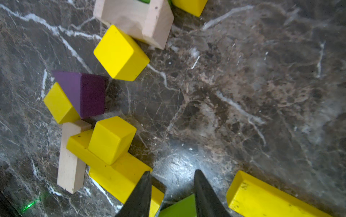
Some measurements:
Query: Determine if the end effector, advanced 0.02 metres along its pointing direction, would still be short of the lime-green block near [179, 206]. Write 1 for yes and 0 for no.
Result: 0
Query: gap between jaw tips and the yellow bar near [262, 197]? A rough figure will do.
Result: 8 centimetres
